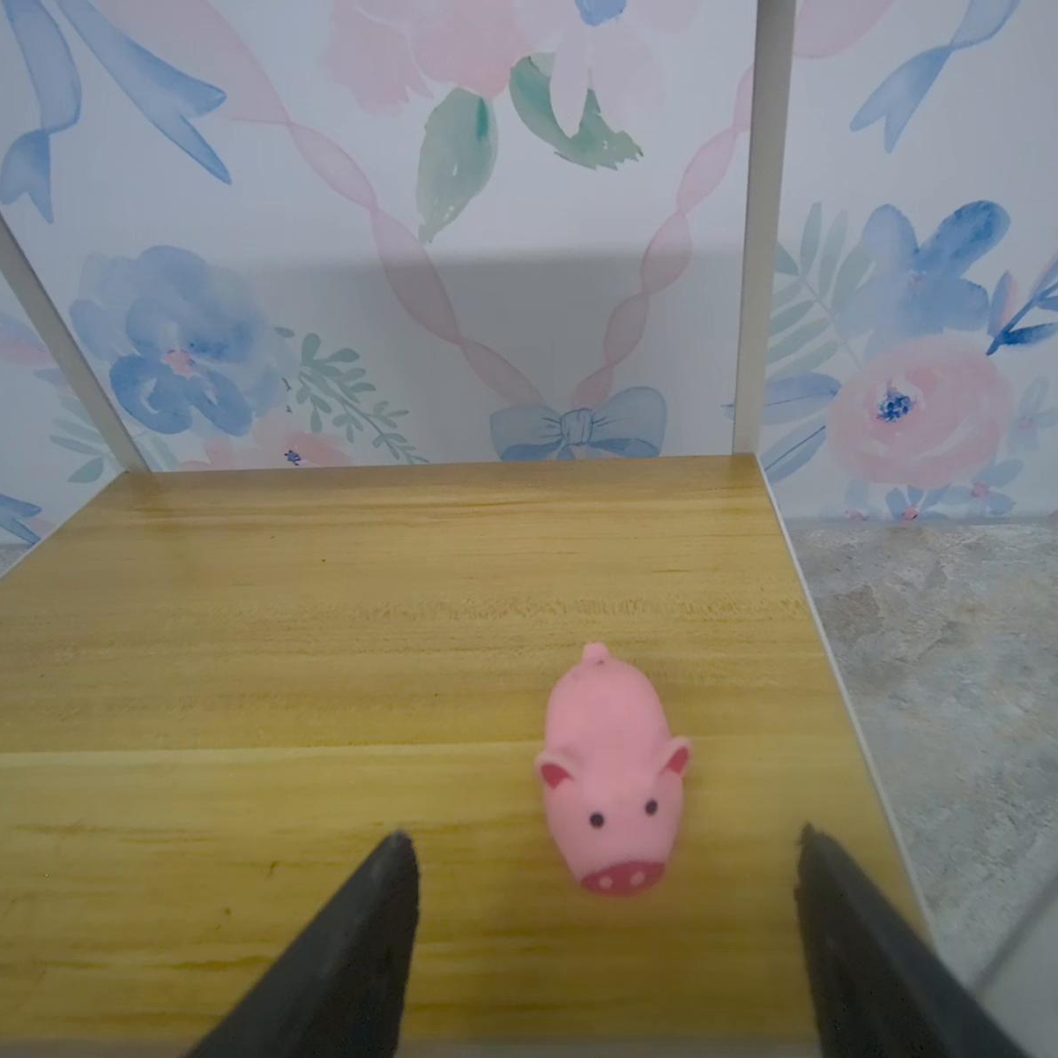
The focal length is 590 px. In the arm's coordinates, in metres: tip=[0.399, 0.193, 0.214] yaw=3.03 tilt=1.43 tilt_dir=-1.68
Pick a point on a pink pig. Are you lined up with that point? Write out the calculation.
Pink pig: at (613, 762)
Where the gripper would land if it went straight down: (609, 976)
Offset right in the picture ≈ 0.003 m
Offset up in the picture ≈ 0.026 m
Picture right, in the arm's axes = (cos(yaw), sin(yaw)) = (cos(3.03), sin(3.03)) = (-0.994, 0.111)
Picture up, in the arm's axes = (-sin(yaw), cos(yaw)) = (-0.111, -0.994)
Move = offset right × picture right + offset up × picture up = 0.003 × (-0.994, 0.111) + 0.026 × (-0.111, -0.994) = (-0.006, -0.026) m
Target = tip + move = (0.399, 0.193) + (-0.006, -0.026) = (0.393, 0.167) m
Distance to move = √((-0.006)² + (-0.026)²) = 0.027 m
Lined up (within 0.02 m)? 0.027 ≥ 0.02, so no
